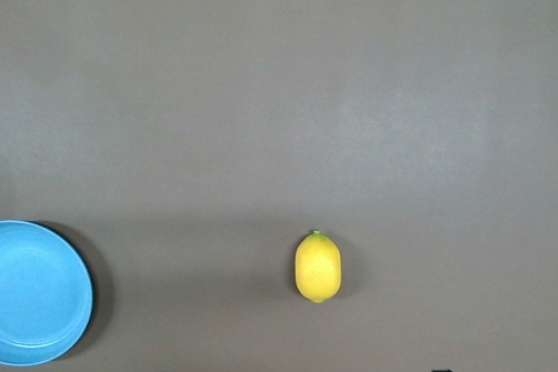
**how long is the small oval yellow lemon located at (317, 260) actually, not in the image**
The object referred to as the small oval yellow lemon located at (317, 260) is roughly 93 millimetres long.

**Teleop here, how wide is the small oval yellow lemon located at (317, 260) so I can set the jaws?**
The span of the small oval yellow lemon located at (317, 260) from edge to edge is 58 millimetres.

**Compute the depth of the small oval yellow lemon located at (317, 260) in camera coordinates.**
The small oval yellow lemon located at (317, 260) is at a depth of 536 millimetres.

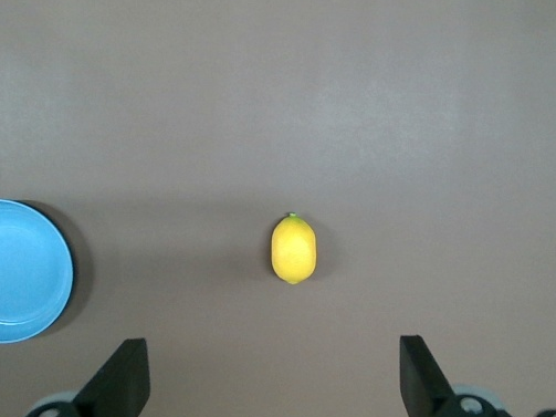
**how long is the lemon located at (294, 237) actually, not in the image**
The object referred to as the lemon located at (294, 237) is roughly 94 millimetres long.

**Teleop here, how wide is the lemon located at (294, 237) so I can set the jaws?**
The span of the lemon located at (294, 237) from edge to edge is 58 millimetres.

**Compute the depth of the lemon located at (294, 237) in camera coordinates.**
The lemon located at (294, 237) is at a depth of 550 millimetres.

